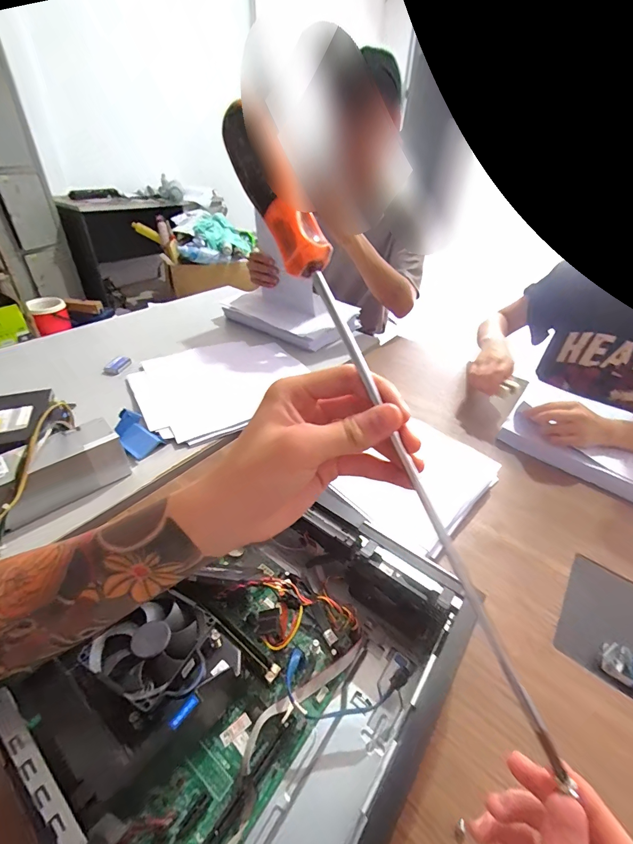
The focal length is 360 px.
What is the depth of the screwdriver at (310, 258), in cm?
20.3
